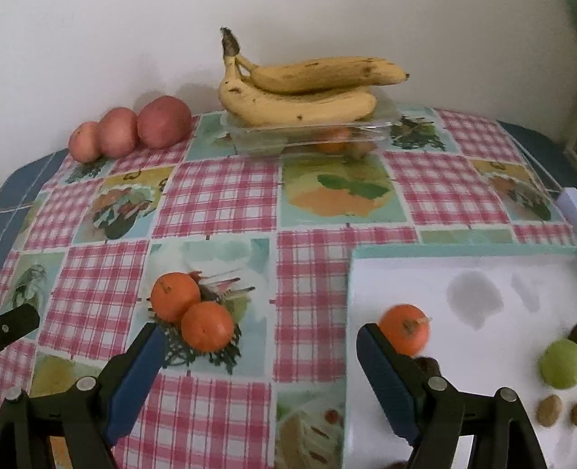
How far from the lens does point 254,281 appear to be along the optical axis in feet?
0.704

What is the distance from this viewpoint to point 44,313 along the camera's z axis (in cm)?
20.2

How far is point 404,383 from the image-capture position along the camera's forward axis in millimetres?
71

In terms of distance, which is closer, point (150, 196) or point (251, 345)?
point (251, 345)

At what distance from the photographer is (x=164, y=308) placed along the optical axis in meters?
0.179

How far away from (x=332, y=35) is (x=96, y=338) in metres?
0.450

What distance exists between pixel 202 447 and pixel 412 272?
20.0 cm

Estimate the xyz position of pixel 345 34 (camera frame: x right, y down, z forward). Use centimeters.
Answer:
(8.6, -27.6, 30.8)

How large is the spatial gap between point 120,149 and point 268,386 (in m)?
0.366

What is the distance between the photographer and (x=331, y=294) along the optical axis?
20.4cm

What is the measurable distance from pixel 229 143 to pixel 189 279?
0.211 metres

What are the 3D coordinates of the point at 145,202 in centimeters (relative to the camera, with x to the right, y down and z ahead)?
(-15.7, -3.8, 27.9)

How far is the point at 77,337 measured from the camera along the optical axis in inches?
7.39

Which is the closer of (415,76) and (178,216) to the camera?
(178,216)

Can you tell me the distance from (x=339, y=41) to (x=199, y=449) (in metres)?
0.469

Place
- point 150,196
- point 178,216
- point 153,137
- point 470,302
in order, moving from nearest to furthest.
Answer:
point 470,302 → point 178,216 → point 150,196 → point 153,137

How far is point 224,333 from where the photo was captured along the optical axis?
6.69 inches

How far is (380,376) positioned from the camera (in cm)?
8.5

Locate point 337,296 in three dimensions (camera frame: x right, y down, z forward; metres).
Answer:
(0.037, 0.046, 0.203)

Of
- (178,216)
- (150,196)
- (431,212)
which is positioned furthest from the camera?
(150,196)

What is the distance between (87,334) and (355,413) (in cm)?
22.9

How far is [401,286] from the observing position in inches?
7.78
